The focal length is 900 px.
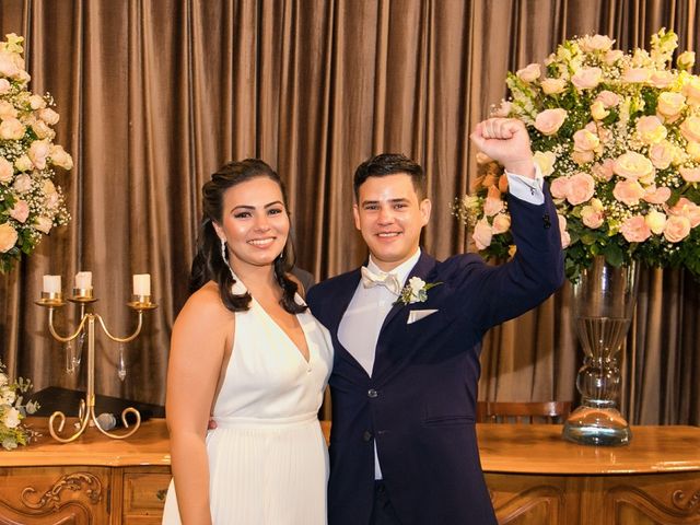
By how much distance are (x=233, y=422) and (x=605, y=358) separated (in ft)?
5.01

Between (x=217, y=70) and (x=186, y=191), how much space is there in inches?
26.5

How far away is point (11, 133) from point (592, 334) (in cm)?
230

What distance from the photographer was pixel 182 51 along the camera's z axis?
4.75 meters

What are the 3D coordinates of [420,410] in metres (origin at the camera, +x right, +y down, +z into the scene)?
(0.21, 0.44, 2.71)

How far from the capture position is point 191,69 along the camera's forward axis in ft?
15.7

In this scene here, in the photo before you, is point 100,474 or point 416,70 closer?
point 100,474

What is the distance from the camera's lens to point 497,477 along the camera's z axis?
320cm

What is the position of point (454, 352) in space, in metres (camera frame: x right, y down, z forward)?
(0.32, 0.28, 2.76)

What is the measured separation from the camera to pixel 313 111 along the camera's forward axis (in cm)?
487

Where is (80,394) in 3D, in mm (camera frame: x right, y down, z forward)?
(-1251, 611, 4191)

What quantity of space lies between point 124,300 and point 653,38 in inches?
115

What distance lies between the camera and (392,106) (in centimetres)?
494

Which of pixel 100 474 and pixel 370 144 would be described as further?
pixel 370 144

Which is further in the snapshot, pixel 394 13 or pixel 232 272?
pixel 394 13

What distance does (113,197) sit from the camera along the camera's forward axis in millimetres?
4770

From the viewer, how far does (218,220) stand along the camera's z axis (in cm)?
290

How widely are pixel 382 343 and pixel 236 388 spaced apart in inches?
18.3

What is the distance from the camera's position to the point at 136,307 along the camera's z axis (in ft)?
11.4

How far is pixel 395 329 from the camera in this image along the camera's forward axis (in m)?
2.78

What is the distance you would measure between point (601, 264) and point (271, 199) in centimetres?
135
